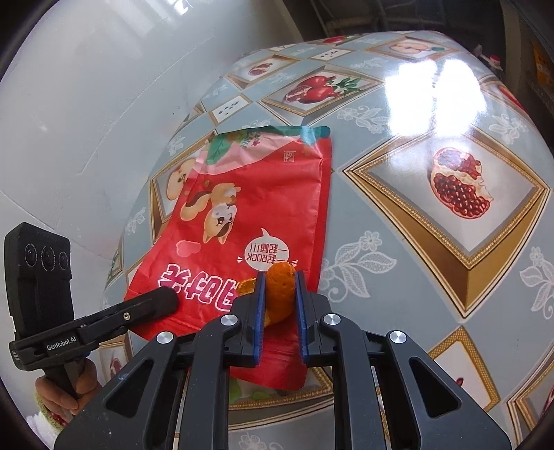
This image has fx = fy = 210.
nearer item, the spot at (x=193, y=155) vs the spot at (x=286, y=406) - the spot at (x=286, y=406)
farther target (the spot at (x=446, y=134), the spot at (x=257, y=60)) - the spot at (x=257, y=60)
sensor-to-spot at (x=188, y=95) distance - 388 millimetres
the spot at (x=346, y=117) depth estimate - 182 millimetres
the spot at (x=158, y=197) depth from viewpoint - 260 millimetres
